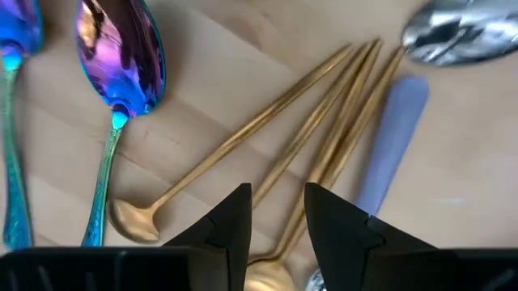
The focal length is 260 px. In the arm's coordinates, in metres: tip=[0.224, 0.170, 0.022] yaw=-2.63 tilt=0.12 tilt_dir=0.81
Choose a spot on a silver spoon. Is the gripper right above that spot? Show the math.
Silver spoon: at (464, 32)
Where the gripper would land: (284, 156)
Gap right in the picture ≈ 0.071 m
Gap up in the picture ≈ 0.062 m
Picture right, in the arm's axes = (cos(yaw), sin(yaw)) = (cos(-2.63), sin(-2.63)) = (-0.872, -0.490)
Picture up, in the arm's axes = (-sin(yaw), cos(yaw)) = (0.490, -0.872)
Move = gap right · picture right + gap up · picture up = 0.071 · (-0.872, -0.490) + 0.062 · (0.490, -0.872) = (-0.032, -0.089) m
Target = tip + move = (0.224, 0.170) + (-0.032, -0.089) = (0.192, 0.081) m
Distance to move = √((-0.032)² + (-0.089)²) = 0.095 m
Lined up (within 0.02 m)? 0.095 ≥ 0.02, so no
